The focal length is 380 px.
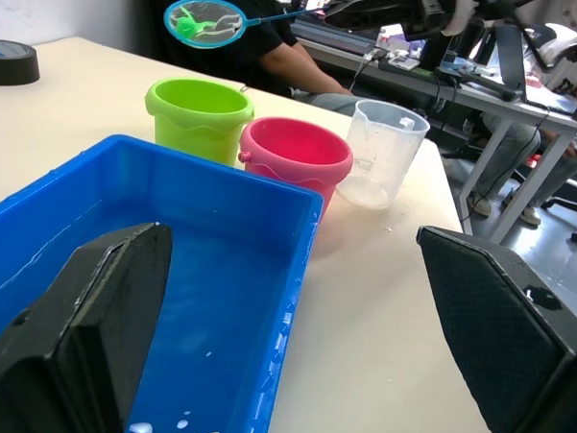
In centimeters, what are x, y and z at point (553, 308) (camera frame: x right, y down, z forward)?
(4.5, 1.6, 6.4)

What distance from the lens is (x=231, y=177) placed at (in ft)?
1.018

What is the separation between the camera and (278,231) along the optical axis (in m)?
0.327

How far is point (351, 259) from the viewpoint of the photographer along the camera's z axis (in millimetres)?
358

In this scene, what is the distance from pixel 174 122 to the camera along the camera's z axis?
0.365 meters

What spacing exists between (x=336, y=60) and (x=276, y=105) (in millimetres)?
631

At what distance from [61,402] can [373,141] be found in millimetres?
396

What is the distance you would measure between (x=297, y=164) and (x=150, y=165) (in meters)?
0.126

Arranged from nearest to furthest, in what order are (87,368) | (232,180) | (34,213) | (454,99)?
(87,368) < (34,213) < (232,180) < (454,99)

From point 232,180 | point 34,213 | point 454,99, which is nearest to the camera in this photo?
point 34,213

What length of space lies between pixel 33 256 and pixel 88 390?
0.770ft

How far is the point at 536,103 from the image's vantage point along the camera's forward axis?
108.2 centimetres

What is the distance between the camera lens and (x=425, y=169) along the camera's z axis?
22.91 inches

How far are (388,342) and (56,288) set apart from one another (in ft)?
0.868

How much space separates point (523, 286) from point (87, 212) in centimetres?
31.0

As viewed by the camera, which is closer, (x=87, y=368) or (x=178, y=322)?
(x=87, y=368)

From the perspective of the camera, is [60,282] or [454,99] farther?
[454,99]

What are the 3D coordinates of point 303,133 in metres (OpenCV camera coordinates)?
(0.015, -0.087, 0.399)

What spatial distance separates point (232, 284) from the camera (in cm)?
29.2

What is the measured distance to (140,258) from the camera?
0.251 feet

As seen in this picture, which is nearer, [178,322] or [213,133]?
[178,322]

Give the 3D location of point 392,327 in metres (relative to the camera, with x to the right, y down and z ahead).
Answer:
(0.081, 0.089, 0.299)

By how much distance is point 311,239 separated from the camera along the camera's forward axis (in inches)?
10.33
